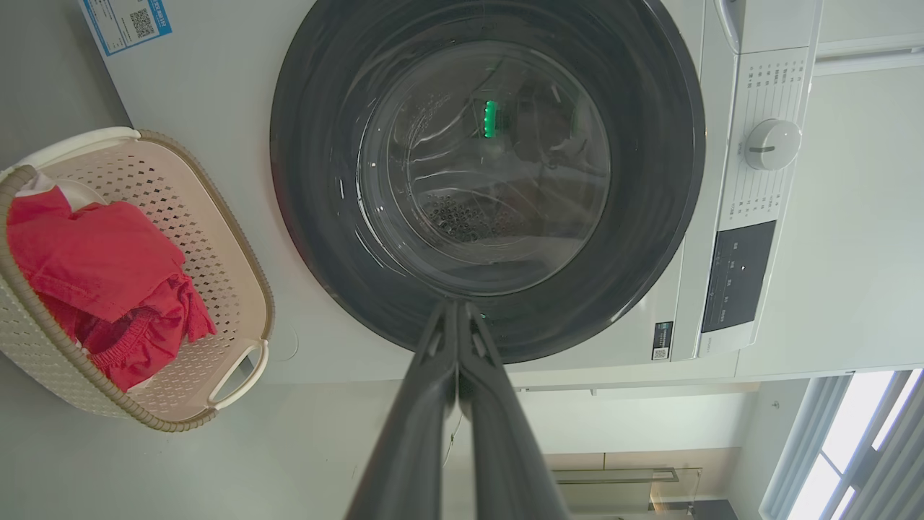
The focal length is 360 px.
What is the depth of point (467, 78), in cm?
39.9
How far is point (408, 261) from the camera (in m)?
0.46
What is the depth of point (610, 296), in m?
0.43
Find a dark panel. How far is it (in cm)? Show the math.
Location: (738, 277)
Edge pixels: (711, 272), (762, 280)
Size in the image = √((762 − 711)² + (280 − 272)²) = 52 px
True size ≈ 6.1 cm
Distance from the camera = focal length × true size ÷ size in the image = 360 × 6.1 ÷ 52 = 42.2 cm
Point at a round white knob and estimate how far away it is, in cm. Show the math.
Location: (772, 144)
Edge pixels: (746, 140), (798, 150)
Size in the image = √((798 − 746)² + (150 − 140)²) = 53 px
True size ≈ 5.2 cm
Distance from the camera = focal length × true size ÷ size in the image = 360 × 5.2 ÷ 53 = 35.3 cm
